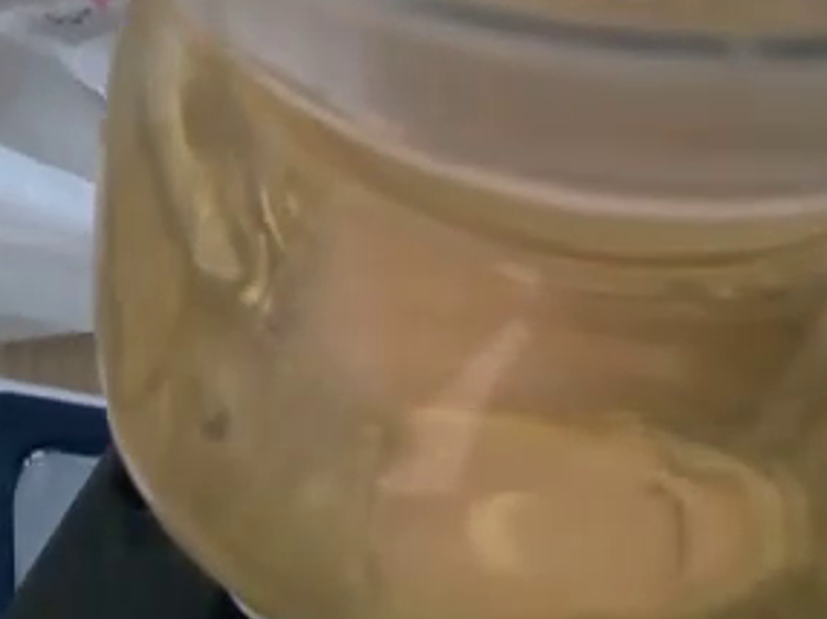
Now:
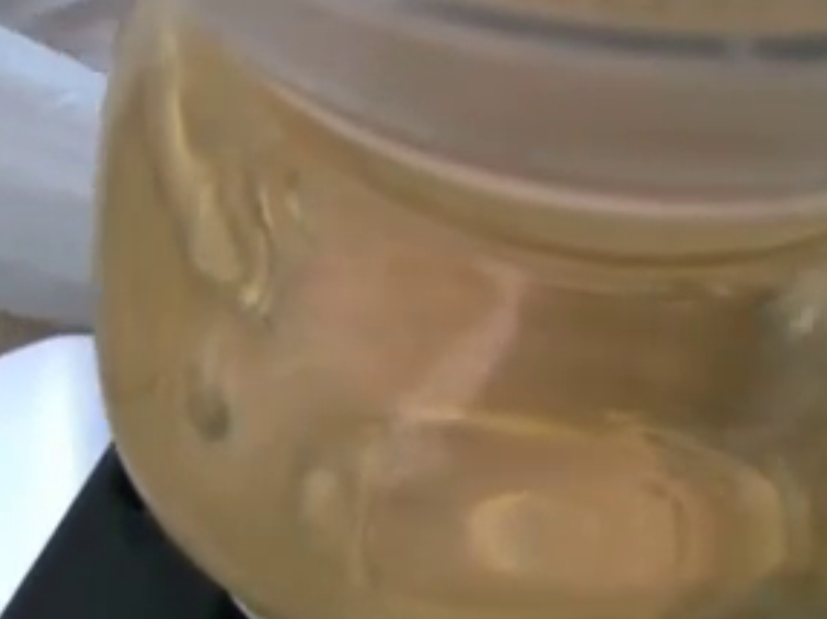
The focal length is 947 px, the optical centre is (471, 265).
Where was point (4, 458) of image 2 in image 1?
out of view
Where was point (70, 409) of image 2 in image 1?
out of view
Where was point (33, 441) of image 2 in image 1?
out of view
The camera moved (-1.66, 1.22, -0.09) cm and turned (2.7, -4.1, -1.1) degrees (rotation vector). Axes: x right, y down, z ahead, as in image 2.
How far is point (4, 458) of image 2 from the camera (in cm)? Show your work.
In image 1: out of view, so can't triangulate
Depth: about 17.5 cm
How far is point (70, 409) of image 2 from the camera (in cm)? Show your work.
In image 1: out of view, so can't triangulate
Depth: about 17.8 cm
